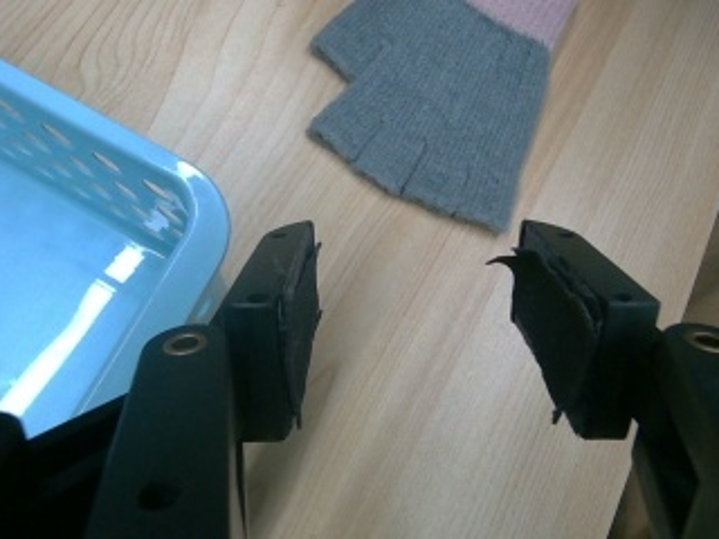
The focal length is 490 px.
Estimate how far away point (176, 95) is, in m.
0.209
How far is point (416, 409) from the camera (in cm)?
19.0
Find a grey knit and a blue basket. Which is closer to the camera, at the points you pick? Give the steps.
Grey knit: pixel (428, 124), depth ≈ 22.1 cm
Blue basket: pixel (68, 223), depth ≈ 18.5 cm
Depths: 18.5 < 22.1
Closer to the camera: blue basket
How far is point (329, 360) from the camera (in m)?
0.189
